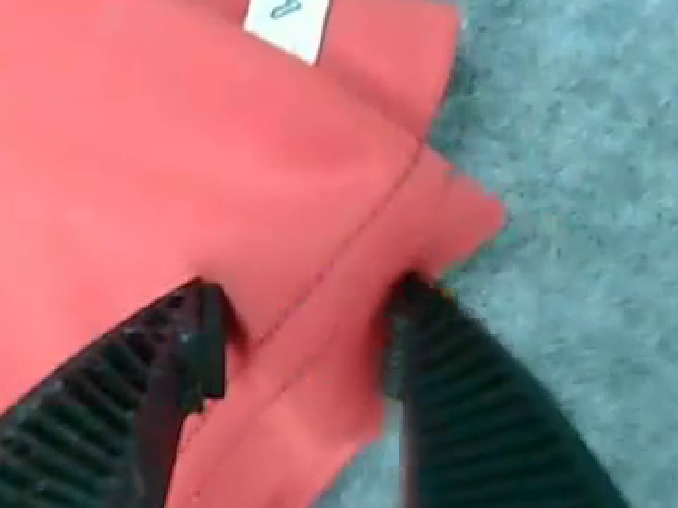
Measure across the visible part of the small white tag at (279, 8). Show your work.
Actual size ~ 1.2 cm
Edge pixels: (251, 2), (326, 20)
Size in pixels = sqrt((326 - 251)**2 + (20 - 2)**2) = 77 px
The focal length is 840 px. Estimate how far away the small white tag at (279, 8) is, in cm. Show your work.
Distance from the camera = focal length * actual size / size in pixels = 840 * 1.2 / 77 = 13.1 cm
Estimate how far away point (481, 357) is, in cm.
11.1
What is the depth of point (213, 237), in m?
0.138
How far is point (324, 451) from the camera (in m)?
0.152
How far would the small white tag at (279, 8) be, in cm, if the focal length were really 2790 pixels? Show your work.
Distance from the camera = focal length * actual size / size in pixels = 2790 * 1.2 / 77 = 43.5 cm
